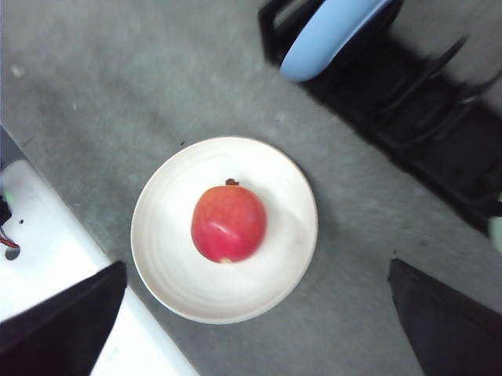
Operator: If each had a box made to fit it snugly and you swapped their boxes, which would rattle around loosely, the white plate at (206, 291) or the pomegranate?
Robot: the pomegranate
Operator: If a lidar swept both from the same distance, which of the white plate at (206, 291) or the pomegranate would it hit with more beams?
Robot: the white plate
